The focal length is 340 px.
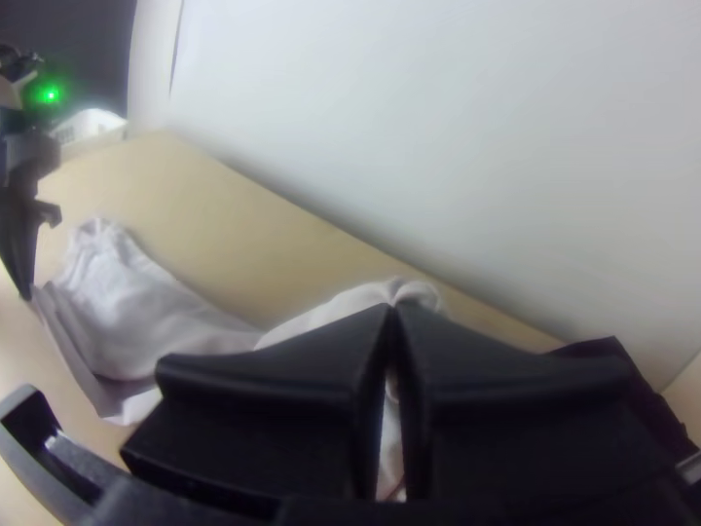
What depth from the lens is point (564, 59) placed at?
39.6 centimetres

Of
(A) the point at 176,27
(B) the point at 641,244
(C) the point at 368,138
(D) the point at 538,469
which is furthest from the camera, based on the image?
(A) the point at 176,27

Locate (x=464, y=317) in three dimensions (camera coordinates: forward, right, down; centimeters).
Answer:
(46.5, 16.4, 8.2)

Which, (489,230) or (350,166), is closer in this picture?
(489,230)

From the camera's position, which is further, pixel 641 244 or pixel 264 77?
pixel 264 77

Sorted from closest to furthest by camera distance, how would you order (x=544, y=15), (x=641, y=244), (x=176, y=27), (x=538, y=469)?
(x=538, y=469) < (x=544, y=15) < (x=641, y=244) < (x=176, y=27)

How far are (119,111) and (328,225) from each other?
1.591 meters

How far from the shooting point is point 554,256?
0.570 m

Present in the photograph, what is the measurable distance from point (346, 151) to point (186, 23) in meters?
0.825

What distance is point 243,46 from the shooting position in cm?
74.5

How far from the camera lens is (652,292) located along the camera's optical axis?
1.565 feet

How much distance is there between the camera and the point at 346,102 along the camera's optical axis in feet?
2.169

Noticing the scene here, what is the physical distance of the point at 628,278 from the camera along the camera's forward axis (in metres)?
0.498

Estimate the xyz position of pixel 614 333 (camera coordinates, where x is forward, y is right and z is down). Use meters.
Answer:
(0.563, 0.575, 0.180)

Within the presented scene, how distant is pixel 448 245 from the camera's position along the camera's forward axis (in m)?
0.688

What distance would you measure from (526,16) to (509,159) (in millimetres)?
271

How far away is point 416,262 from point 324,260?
31.1 centimetres

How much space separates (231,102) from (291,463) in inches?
39.96

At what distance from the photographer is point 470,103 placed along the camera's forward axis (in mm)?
525

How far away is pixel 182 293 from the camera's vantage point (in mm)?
375

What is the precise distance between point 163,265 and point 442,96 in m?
0.547

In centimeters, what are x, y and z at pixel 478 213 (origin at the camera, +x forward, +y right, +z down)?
(61.9, 25.1, -9.4)

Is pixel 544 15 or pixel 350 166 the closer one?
pixel 544 15
